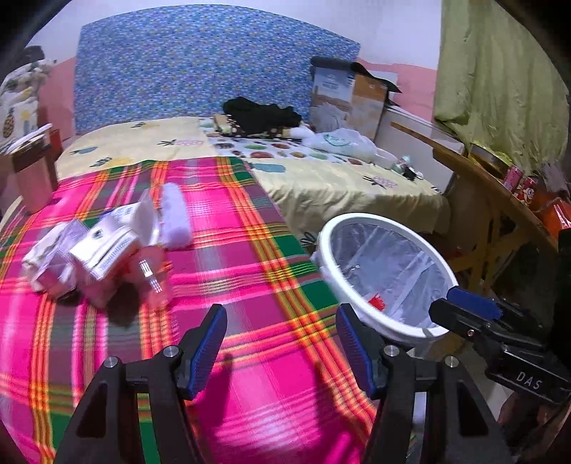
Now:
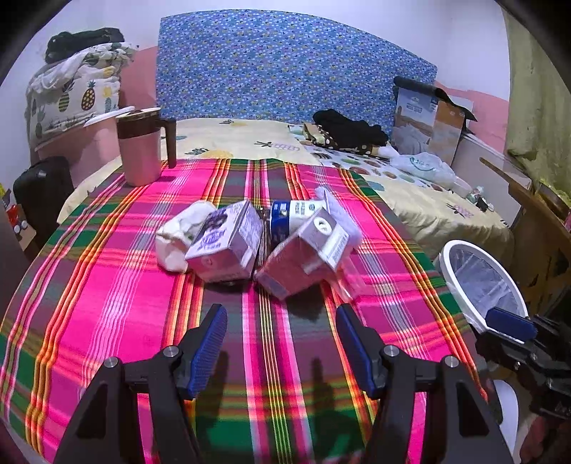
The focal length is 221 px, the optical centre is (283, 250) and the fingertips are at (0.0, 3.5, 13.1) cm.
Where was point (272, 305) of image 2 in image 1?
[96, 315]
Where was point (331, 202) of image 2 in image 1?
[169, 197]
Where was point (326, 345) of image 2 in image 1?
[133, 353]
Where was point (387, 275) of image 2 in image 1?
[225, 270]
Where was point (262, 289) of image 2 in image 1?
[91, 300]
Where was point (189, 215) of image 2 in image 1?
[44, 240]
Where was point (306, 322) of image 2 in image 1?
[119, 330]
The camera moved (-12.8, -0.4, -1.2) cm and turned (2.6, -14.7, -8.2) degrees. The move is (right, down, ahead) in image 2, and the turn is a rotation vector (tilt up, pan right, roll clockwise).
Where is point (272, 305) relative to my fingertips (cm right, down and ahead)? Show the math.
In image 1: (96, 315)
Lens distortion: too large to triangulate
Depth ~ 18.9 cm
Right of the camera = (x - centre x) * depth / focal length = (272 - 283) * 18.9 / 221 = -0.9 cm
Down from the camera = (y - centre y) * depth / focal length = (305 - 250) * 18.9 / 221 = 4.7 cm
From the fingertips = (right, down, depth) - fingertips = (-0.9, 4.7, 18.9) - (0.0, 3.5, 13.1) = (-0.9, 1.2, 5.8) cm
If I closed now, would that point be between the fingertips? no
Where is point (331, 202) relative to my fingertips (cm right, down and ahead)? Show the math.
In image 1: (169, 197)
Lens distortion: too large to triangulate
Depth ~ 28.6 cm
Right of the camera ~ 6.5 cm
Down from the camera ~ -6.5 cm
From the fingertips = (right, down, depth) - fingertips = (6.5, -6.5, 28.6) - (0.0, 3.5, 13.1) = (6.5, -10.0, 15.5) cm
If I closed now, would that point be between the fingertips? no
